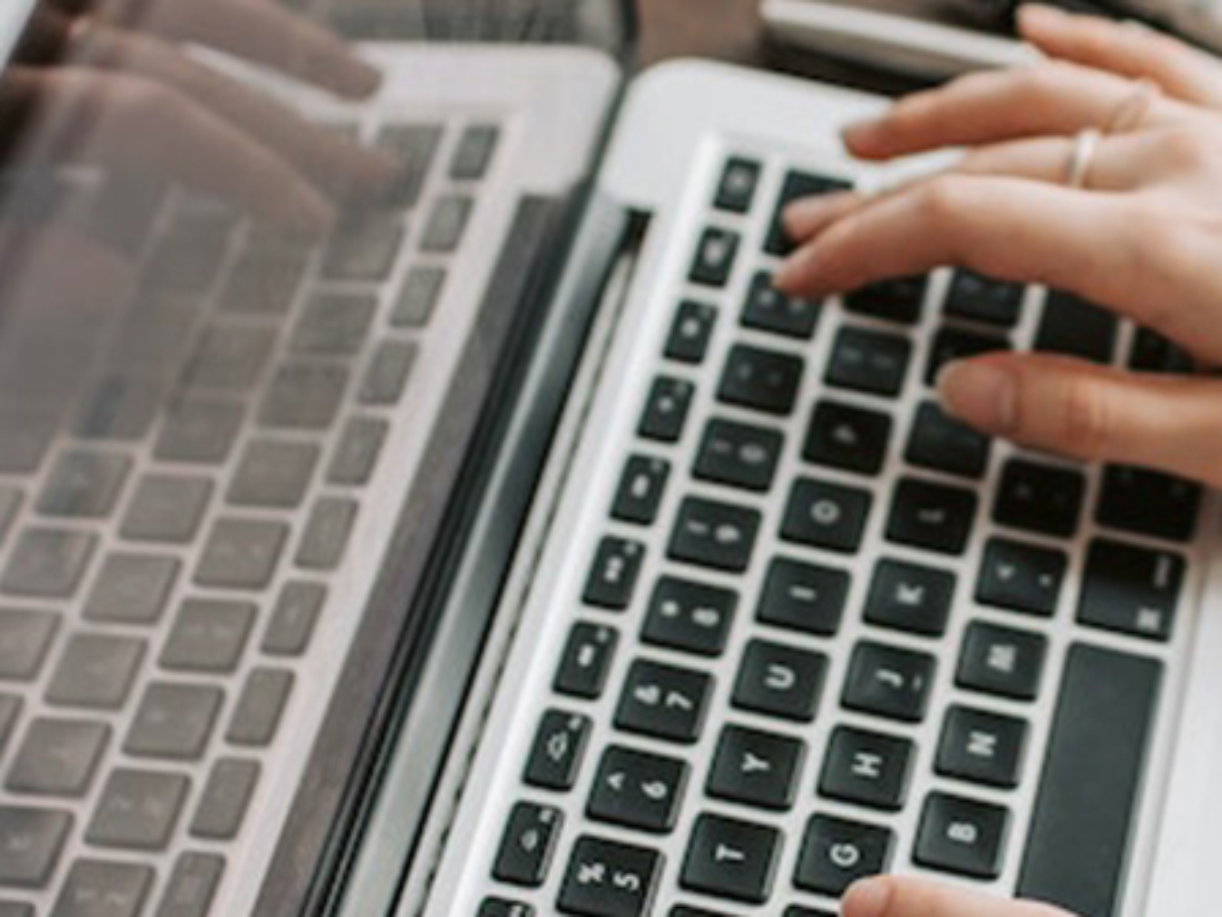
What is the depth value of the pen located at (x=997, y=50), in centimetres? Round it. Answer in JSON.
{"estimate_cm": 74}
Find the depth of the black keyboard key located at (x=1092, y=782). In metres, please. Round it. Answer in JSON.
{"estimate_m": 0.65}
